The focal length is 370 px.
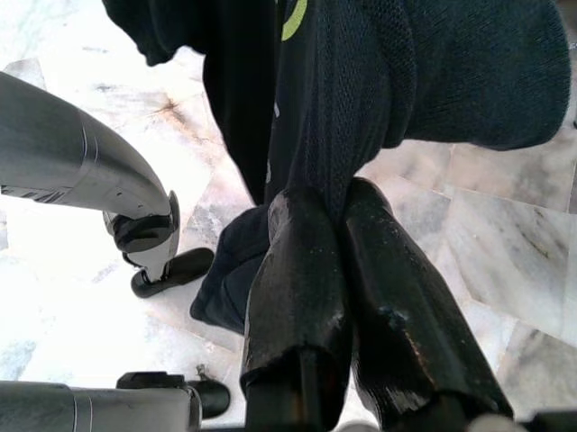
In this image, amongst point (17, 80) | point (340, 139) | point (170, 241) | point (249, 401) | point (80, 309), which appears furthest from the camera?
point (80, 309)

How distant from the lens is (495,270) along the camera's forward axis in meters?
0.864

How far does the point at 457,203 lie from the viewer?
92.9 cm

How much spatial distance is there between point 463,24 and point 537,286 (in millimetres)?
972

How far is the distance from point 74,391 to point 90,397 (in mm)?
13

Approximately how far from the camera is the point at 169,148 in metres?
0.959

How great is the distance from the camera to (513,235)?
0.904 meters

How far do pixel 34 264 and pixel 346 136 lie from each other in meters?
0.965

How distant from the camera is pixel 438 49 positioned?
0.081 m

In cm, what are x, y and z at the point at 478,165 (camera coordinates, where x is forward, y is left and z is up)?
(98.3, -51.9, 12.8)

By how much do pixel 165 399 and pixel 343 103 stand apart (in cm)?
37.4

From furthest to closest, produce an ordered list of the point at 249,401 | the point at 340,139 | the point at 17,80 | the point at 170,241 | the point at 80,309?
1. the point at 80,309
2. the point at 170,241
3. the point at 17,80
4. the point at 340,139
5. the point at 249,401

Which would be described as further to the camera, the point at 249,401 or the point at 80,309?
the point at 80,309

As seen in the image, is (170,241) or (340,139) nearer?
(340,139)

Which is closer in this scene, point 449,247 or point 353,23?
point 353,23

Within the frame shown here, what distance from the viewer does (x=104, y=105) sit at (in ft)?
3.362

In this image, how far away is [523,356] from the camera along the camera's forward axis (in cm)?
78.6

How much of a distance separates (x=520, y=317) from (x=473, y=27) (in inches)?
36.42

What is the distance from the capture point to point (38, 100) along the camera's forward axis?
29.0 centimetres

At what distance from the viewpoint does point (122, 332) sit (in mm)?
762

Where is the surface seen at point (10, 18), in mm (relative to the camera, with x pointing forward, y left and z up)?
(1179, 908, 632)

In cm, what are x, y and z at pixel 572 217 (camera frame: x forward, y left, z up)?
(93.6, -73.9, -1.4)

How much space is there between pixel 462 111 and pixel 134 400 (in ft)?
1.161
